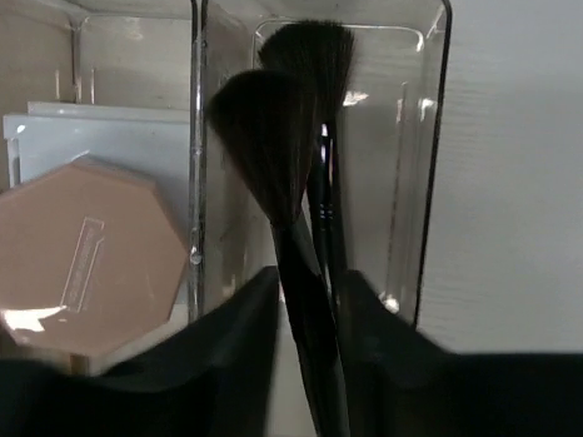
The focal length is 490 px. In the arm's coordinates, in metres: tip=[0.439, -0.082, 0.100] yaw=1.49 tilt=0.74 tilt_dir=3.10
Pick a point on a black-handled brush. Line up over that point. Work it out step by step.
Black-handled brush: pixel (270, 139)
Spot straight below the gripper: (325, 234)
Error right in the image ≈ -0.012 m
Error up in the image ≈ 0.041 m
Image right, in the arm's axes = (cos(yaw), sin(yaw)) = (cos(1.49), sin(1.49)) = (0.081, 0.997)
Image up, in the arm's axes = (-sin(yaw), cos(yaw)) = (-0.997, 0.081)
Move = error right · image right + error up · image up = -0.012 · (0.081, 0.997) + 0.041 · (-0.997, 0.081) = (-0.042, -0.009) m
Target = tip + move = (0.439, -0.082) + (-0.042, -0.009) = (0.397, -0.091) m
Distance to move = √((-0.042)² + (-0.009)²) = 0.043 m
Lined up before moving (within 0.02 m)? 0.043 ≥ 0.02, so no
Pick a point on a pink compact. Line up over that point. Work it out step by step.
Pink compact: pixel (79, 264)
Spot straight below the gripper: (325, 234)
Error right in the image ≈ -0.078 m
Error up in the image ≈ 0.001 m
Image right, in the arm's axes = (cos(yaw), sin(yaw)) = (cos(1.49), sin(1.49)) = (0.081, 0.997)
Image up, in the arm's axes = (-sin(yaw), cos(yaw)) = (-0.997, 0.081)
Move = error right · image right + error up · image up = -0.078 · (0.081, 0.997) + 0.001 · (-0.997, 0.081) = (-0.007, -0.078) m
Target = tip + move = (0.439, -0.082) + (-0.007, -0.078) = (0.432, -0.160) m
Distance to move = √((-0.007)² + (-0.078)²) = 0.078 m
Lined up before moving (within 0.02 m)? 0.078 ≥ 0.02, so no
